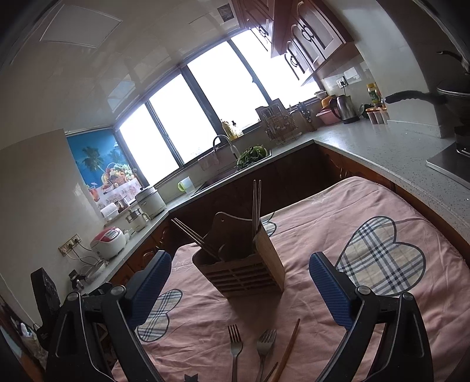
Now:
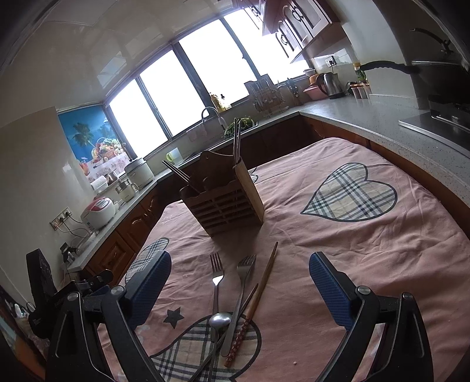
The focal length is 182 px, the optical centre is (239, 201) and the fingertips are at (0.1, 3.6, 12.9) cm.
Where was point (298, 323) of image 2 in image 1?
out of view
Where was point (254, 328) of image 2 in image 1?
out of view
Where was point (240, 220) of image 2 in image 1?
[259, 288]
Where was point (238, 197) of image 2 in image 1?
[258, 269]
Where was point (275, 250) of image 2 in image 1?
[297, 328]
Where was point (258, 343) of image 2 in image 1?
out of view
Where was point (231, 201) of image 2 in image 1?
[250, 272]
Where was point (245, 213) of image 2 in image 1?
[265, 283]
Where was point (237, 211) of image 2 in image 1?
[257, 281]
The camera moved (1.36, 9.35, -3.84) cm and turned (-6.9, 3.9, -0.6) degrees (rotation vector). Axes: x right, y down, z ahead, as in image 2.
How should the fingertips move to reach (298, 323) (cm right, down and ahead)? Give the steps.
Same point in image 1: out of view, so can't triangulate
Depth by eye ≈ 17.3 cm
Right of the camera ≈ 7.2 cm
Down from the camera ≈ 14.7 cm
Offset = (right, down, depth) - fingertips = (7.2, 14.7, 17.3) - (0.1, 3.6, 12.9) = (7.1, 11.1, 4.4) cm
Between the fingers? no
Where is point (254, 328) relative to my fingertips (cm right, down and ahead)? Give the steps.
Same point in image 1: out of view, so can't triangulate
Depth by eye ≈ 19.4 cm
Right of the camera ≈ 2.0 cm
Down from the camera ≈ 16.7 cm
Offset = (right, down, depth) - fingertips = (2.0, 16.7, 19.4) - (0.1, 3.6, 12.9) = (1.9, 13.1, 6.5) cm
Between the fingers? no
